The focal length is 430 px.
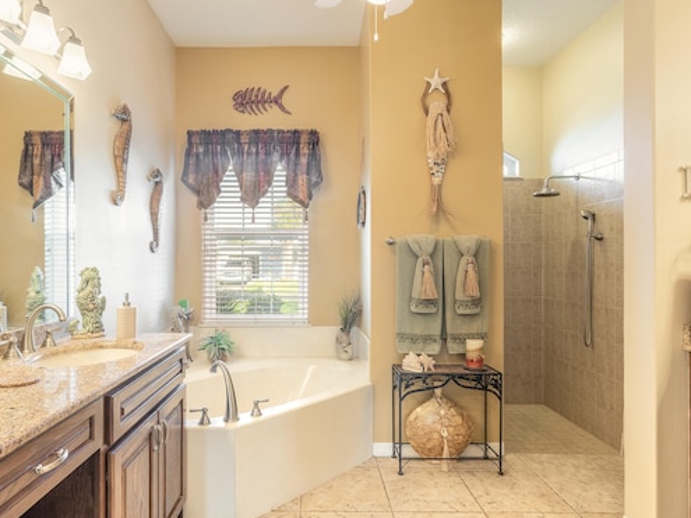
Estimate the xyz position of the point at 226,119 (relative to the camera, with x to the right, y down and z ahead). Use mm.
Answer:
(-1030, -1201, 3677)

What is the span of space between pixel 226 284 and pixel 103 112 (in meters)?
1.74

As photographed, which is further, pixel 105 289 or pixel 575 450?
pixel 575 450

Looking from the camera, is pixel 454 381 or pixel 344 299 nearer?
pixel 454 381

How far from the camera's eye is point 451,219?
115 inches

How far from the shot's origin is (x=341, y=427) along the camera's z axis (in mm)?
2680

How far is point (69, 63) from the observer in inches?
73.7

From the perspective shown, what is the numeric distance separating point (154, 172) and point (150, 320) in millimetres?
1071

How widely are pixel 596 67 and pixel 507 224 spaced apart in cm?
134

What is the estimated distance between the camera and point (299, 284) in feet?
12.3

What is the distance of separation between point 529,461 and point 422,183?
1.92m

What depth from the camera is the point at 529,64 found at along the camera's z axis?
408 centimetres

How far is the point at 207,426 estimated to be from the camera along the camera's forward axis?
2089 millimetres

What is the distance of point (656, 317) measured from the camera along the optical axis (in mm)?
1926

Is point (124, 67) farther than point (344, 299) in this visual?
No

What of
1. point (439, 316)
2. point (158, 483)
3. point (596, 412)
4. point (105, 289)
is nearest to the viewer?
point (158, 483)

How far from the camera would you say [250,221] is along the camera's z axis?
12.2ft

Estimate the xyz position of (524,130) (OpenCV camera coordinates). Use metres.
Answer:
(1.61, -1.17, 4.10)

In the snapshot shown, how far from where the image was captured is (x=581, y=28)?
3506 mm

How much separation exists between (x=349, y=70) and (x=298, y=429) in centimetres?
293

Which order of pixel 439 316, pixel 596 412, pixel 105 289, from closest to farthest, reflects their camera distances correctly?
pixel 105 289 < pixel 439 316 < pixel 596 412

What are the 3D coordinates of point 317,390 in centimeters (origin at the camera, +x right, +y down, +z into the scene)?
(-22, 99, 325)

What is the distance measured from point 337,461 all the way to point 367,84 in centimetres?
250
